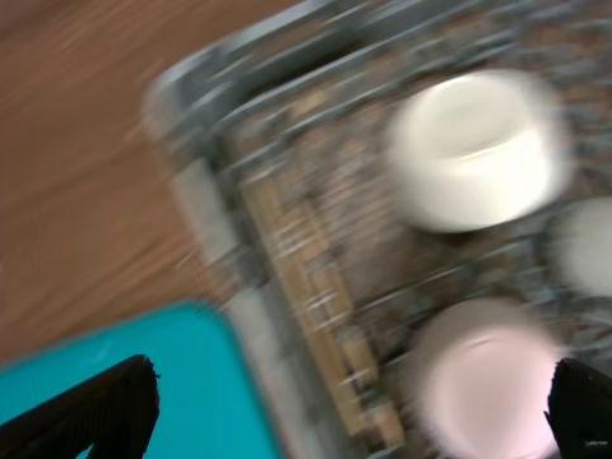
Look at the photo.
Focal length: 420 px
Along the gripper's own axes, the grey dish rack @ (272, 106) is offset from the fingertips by 7.3 centimeters left, 1.7 centimeters up and 30.8 centimeters forward.
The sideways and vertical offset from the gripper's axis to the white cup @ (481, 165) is 7.6 centimeters right and 0.3 centimeters up.
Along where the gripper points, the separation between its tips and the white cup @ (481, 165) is 16.9 centimeters.
